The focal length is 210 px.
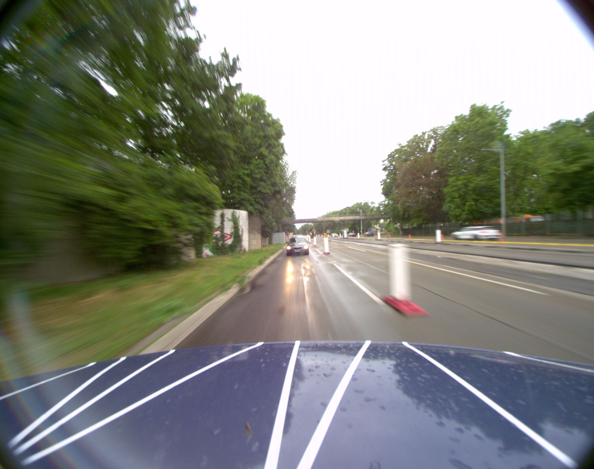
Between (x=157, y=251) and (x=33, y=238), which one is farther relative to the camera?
(x=157, y=251)

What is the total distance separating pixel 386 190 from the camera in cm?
5657

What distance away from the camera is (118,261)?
672 centimetres

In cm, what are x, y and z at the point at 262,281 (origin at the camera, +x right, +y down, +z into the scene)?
(-131, 166, 775)

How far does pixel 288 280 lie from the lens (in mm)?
7605

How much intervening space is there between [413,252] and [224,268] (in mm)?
12471

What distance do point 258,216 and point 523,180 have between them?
40.0 meters

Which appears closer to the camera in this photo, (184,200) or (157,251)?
(184,200)

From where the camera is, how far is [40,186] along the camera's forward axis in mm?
2255

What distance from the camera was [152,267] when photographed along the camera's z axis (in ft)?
29.9

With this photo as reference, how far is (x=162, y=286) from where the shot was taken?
6715mm

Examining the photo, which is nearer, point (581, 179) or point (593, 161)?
point (593, 161)

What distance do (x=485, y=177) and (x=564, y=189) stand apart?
9.74 meters

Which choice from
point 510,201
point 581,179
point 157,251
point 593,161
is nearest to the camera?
point 157,251

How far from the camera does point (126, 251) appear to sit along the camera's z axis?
6.70 metres

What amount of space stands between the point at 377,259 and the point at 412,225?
44.0 m

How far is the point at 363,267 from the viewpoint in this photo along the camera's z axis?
9555 mm

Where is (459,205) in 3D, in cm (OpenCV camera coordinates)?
(2430, -479, 3141)

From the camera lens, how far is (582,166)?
1807 cm

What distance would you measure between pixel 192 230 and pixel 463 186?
36901mm

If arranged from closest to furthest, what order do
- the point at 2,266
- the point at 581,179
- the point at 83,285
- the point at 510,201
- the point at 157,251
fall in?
the point at 2,266 → the point at 83,285 → the point at 157,251 → the point at 581,179 → the point at 510,201

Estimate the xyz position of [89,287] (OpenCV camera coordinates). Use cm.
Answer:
(-658, 161, 656)

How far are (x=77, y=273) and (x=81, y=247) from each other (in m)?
1.21
